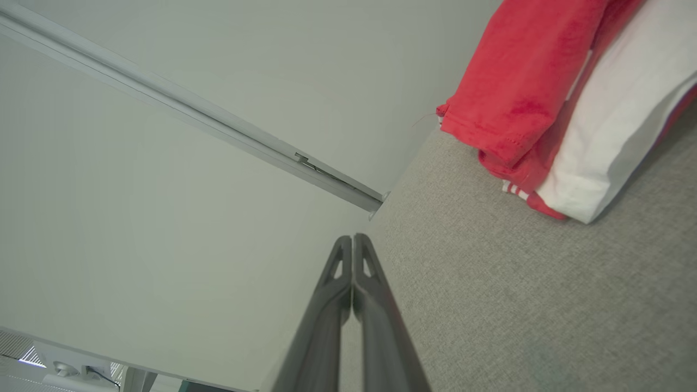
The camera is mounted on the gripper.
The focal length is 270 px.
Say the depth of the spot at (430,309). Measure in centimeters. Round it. 21 centimeters.
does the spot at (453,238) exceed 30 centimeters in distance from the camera No.
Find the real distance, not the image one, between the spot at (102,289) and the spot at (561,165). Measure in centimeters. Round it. 115 centimeters.
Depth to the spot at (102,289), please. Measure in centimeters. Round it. 82 centimeters.
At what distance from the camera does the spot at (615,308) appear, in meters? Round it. 0.12 meters.
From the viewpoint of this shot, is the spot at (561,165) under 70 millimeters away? No.
